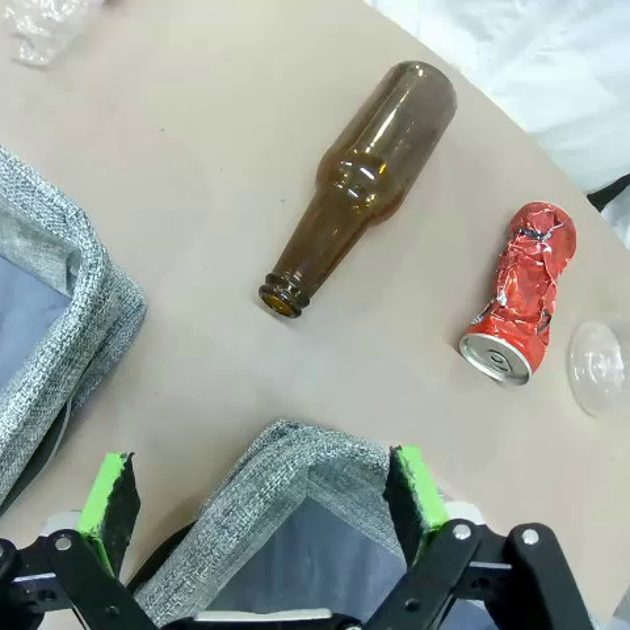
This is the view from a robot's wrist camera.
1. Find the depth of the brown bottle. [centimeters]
25.3 cm.
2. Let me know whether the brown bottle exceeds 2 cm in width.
Yes.
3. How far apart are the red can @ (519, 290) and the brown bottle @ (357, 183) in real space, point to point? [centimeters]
12.8 cm.
